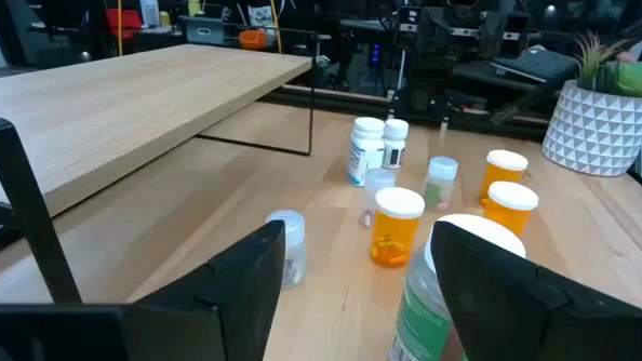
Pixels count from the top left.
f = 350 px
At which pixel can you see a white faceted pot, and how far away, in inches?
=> (601, 129), 21.5 in
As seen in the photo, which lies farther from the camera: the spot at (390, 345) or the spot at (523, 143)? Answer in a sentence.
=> It would be the spot at (523, 143).
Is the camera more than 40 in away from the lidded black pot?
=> I can't see the lidded black pot here.
